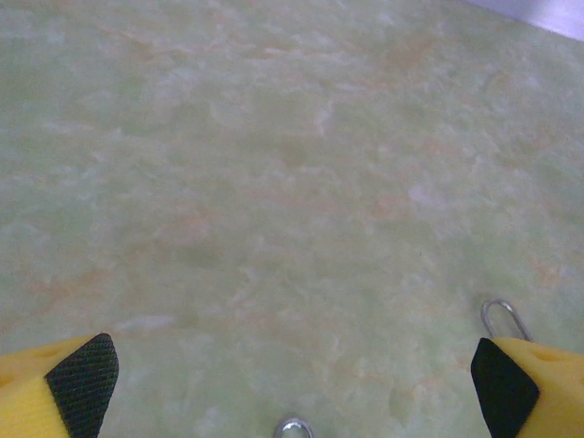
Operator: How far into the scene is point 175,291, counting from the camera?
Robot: 21.4 centimetres
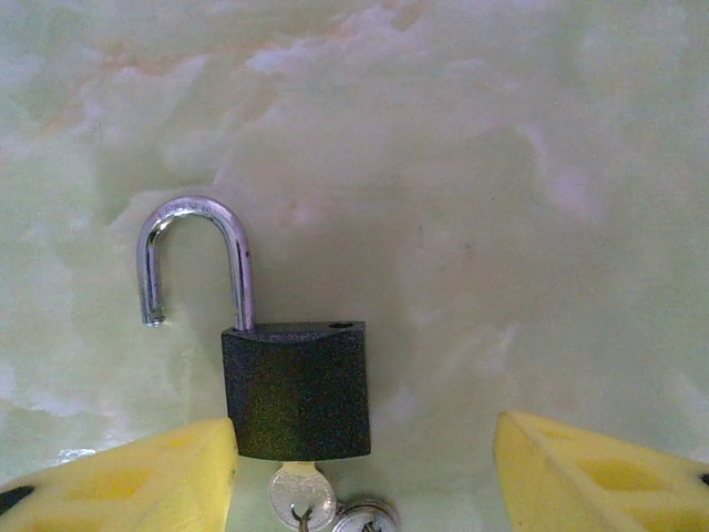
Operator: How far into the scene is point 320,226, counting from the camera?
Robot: 10.1 centimetres
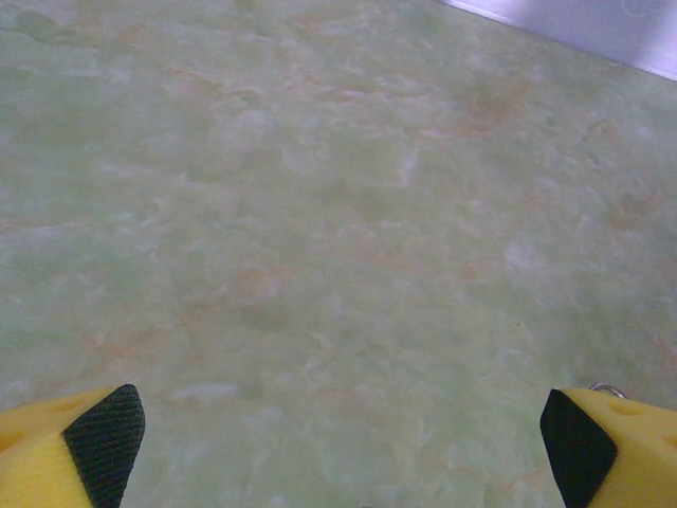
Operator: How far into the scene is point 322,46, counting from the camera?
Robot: 35.7 centimetres
